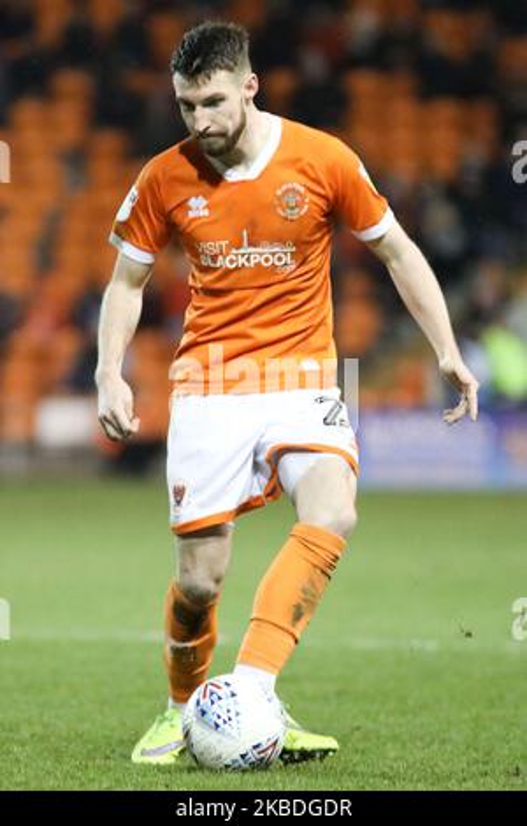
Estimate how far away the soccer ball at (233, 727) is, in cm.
894.5
